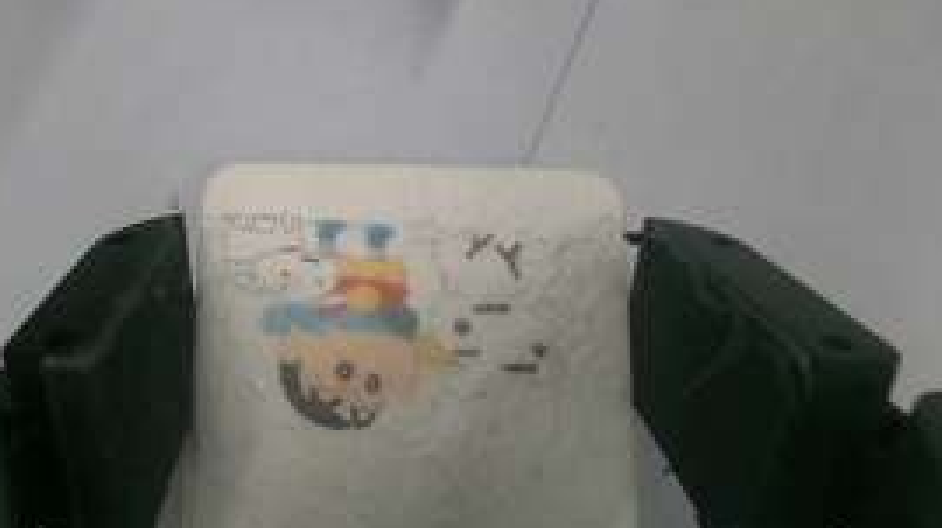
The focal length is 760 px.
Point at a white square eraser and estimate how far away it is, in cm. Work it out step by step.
Location: (414, 438)
Endpoints: (197, 382), (628, 382)
Span in pixels = 628 - 197 = 431 px
True span ≈ 5.1 cm
Depth = focal length * true span / span in pixels = 760 * 5.1 / 431 = 9.0 cm
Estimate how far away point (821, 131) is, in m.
0.121
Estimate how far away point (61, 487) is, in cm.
7.1
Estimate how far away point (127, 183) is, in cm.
11.7
